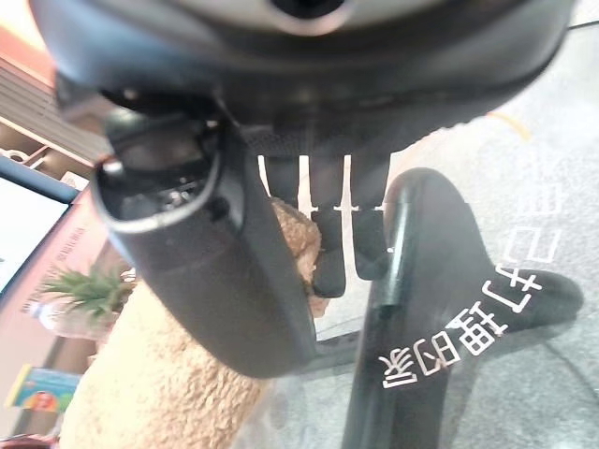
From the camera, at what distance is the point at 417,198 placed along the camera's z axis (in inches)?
9.29

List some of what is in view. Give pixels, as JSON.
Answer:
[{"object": "cloth", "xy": [159, 383]}]

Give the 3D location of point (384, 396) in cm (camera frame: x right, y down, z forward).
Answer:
(5.7, 10.8, 18.8)

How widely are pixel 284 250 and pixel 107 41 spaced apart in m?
0.051

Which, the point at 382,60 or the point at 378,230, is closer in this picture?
the point at 382,60

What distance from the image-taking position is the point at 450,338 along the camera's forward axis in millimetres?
169

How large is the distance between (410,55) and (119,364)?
4.83 inches

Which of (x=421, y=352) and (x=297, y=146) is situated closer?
(x=297, y=146)

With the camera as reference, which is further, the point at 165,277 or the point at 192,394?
the point at 192,394

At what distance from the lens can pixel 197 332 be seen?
70 mm

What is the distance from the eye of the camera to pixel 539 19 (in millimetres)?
42

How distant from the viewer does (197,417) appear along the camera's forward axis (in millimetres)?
96

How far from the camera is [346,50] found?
4.4 centimetres

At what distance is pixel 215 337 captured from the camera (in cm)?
7.2

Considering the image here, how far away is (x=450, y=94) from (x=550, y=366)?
51.4 cm

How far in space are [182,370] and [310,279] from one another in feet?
0.177

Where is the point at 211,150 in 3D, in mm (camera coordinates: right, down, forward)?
(-16, -16, 53)

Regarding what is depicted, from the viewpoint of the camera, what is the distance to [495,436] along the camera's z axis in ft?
1.324
